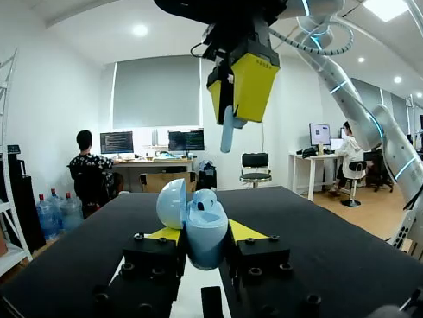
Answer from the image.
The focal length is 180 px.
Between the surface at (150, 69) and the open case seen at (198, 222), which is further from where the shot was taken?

the surface at (150, 69)

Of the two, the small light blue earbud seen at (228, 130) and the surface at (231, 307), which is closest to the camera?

the small light blue earbud seen at (228, 130)

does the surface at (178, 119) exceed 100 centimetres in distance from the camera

yep

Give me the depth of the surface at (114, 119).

273.9 centimetres

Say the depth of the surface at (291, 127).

274.1 centimetres

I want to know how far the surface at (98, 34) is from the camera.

164.8 centimetres

